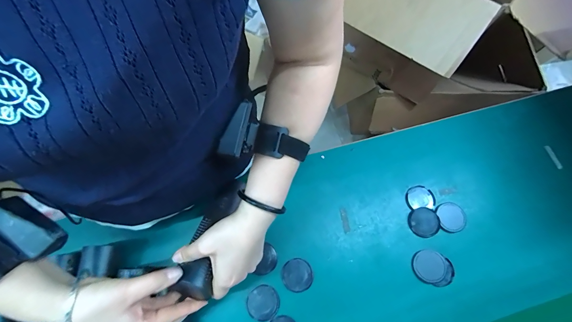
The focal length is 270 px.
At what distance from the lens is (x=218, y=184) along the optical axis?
16.10 inches

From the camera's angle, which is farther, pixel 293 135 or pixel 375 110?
pixel 375 110

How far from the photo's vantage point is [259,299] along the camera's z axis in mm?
432

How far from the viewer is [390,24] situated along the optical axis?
631 millimetres

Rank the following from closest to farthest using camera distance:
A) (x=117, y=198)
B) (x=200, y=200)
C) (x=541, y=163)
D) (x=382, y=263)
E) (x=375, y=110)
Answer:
(x=117, y=198), (x=200, y=200), (x=382, y=263), (x=541, y=163), (x=375, y=110)

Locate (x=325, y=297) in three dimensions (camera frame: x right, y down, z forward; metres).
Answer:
(0.064, 0.221, 0.440)

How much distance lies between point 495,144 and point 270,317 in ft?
1.783

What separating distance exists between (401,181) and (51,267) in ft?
1.696

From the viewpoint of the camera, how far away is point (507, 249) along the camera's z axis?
19.29 inches

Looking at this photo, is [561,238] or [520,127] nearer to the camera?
[561,238]

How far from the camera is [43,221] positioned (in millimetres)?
266

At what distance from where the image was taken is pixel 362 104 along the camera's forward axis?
1.180 metres

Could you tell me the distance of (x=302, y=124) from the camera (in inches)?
12.06

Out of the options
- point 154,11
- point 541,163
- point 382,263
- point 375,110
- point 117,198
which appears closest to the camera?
point 154,11

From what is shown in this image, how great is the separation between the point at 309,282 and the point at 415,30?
0.600 m

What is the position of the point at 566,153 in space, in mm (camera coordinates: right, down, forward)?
(554, -15, 538)

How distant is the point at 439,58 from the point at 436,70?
0.083 feet

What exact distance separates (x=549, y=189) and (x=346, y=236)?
16.19 inches

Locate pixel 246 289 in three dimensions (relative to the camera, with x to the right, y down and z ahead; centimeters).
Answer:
(-6.3, 20.5, 43.6)

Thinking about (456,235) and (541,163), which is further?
(541,163)

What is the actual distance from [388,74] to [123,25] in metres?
0.949

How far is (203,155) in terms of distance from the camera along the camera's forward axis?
1.006ft

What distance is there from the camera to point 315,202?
19.36 inches
